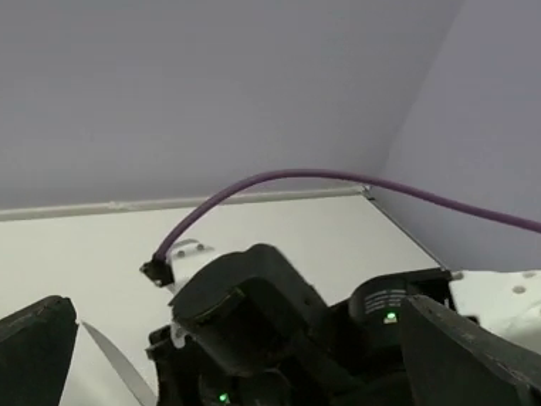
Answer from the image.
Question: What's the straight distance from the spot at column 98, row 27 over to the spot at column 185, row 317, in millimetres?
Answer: Roughly 498 millimetres.

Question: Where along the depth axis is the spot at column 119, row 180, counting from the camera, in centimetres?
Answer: The depth is 83.6 centimetres.

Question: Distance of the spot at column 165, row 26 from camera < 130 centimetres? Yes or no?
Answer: yes

